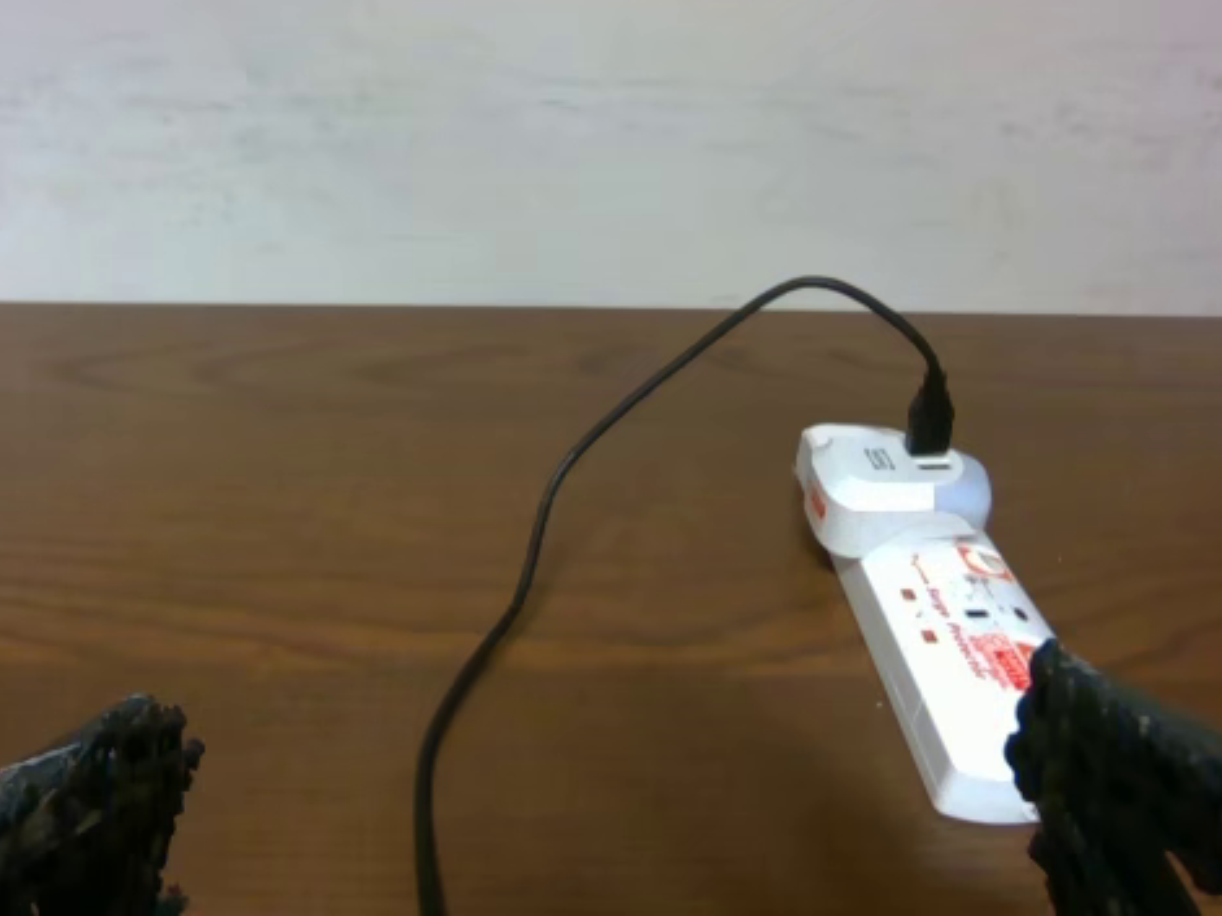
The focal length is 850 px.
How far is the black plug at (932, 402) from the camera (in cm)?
34.6
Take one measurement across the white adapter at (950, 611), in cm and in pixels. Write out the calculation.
Real size ~ 6.5 cm
Opposite edges: (868, 646), (1017, 584)
Size in pixels = sqrt((1017 - 868)**2 + (646 - 584)**2) = 161 px
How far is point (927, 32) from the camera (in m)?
0.524
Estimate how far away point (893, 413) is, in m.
0.497
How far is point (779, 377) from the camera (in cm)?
53.4
